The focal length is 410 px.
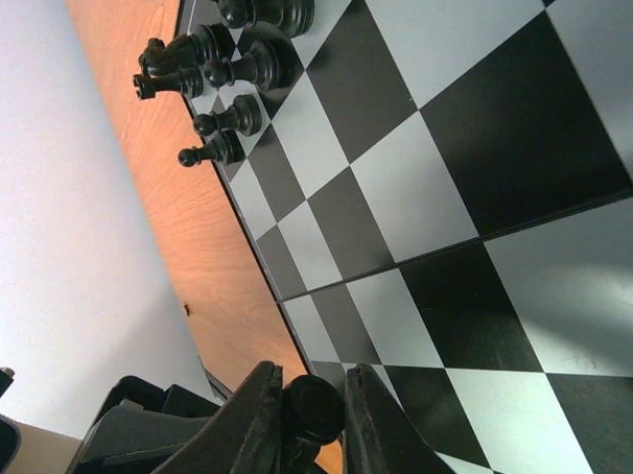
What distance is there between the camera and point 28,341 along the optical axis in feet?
1.672

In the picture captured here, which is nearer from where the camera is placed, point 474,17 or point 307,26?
point 474,17

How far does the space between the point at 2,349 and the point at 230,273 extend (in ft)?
1.272

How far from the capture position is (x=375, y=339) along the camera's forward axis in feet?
0.469

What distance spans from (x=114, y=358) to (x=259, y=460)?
578 mm

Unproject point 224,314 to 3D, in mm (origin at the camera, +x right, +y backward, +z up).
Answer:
(-85, -374, -71)

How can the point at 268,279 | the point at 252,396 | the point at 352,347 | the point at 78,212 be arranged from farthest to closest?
the point at 78,212 → the point at 268,279 → the point at 352,347 → the point at 252,396

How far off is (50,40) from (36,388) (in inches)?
17.93

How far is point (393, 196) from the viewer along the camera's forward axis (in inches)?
4.31

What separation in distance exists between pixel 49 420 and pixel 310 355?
0.502 metres

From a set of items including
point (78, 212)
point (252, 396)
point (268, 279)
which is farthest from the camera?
point (78, 212)

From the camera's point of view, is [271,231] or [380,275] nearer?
[380,275]

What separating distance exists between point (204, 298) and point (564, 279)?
0.383m

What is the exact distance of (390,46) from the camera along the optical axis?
0.093m

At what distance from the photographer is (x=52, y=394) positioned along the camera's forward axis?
0.520 meters

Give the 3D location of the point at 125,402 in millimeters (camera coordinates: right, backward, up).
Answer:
(-78, -164, -67)

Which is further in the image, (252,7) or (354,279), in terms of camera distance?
(354,279)

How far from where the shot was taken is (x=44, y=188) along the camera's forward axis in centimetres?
52.4

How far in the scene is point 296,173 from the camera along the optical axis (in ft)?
0.482

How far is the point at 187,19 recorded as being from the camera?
17.7 cm

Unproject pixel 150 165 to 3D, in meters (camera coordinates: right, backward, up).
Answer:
(-0.166, -0.408, 0.072)

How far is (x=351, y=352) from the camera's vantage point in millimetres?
161

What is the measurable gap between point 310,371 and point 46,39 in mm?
583
